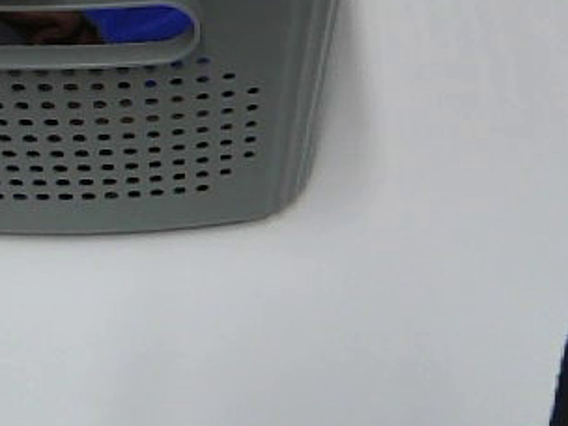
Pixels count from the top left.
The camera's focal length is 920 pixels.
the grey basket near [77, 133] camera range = 37.2 cm
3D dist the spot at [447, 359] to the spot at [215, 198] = 12.4 cm
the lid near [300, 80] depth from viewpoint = No lid in view
